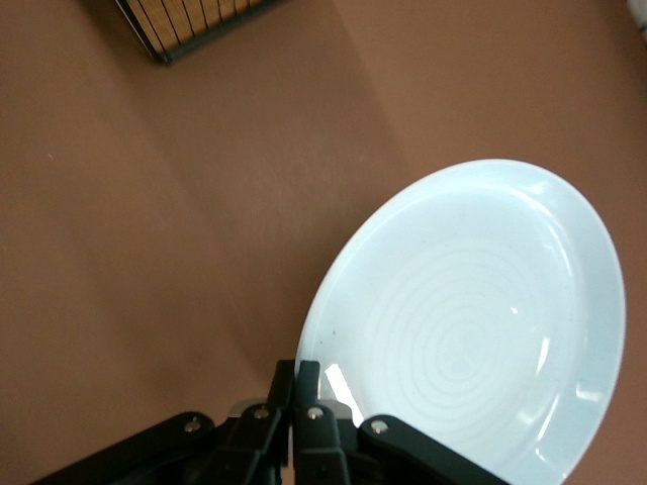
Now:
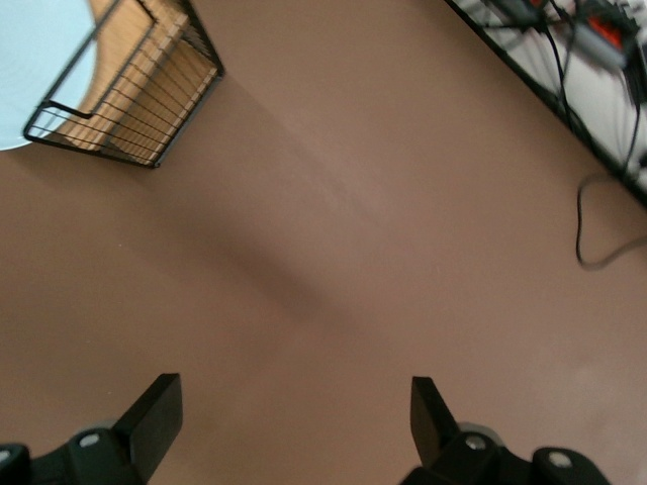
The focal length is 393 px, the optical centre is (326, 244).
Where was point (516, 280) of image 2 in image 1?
[625, 431]
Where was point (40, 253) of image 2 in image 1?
out of view
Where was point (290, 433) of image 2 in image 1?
out of view
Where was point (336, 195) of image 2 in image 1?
hidden
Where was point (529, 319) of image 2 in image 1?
out of view
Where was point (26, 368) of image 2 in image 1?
out of view
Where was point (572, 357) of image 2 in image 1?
out of view
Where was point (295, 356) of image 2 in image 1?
hidden
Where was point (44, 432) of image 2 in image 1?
out of view
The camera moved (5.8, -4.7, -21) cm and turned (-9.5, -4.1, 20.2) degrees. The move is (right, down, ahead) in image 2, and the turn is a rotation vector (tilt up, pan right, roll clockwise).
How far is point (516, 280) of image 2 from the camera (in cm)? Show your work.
Same point in image 1: (625, 431)
Lens distortion: small
With the camera's turn undone = (625, 431) rotated by (9.5, 4.1, -20.2) degrees = (695, 248)
Parallax in x = 695 - 516 = 179 px
Pixels from centre = 695 - 326 = 369 px
Depth = (focal length * move right - pixels from centre * move ahead) / parallax = (393 * 5.8 - 369 * (-21)) / 179 = (2279.4 - (-7749)) / 179 = 10028.4 / 179 = 56.0 cm
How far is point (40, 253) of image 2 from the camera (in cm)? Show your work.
Same point in image 1: out of view, so can't triangulate
Depth by eye: about 50.3 cm
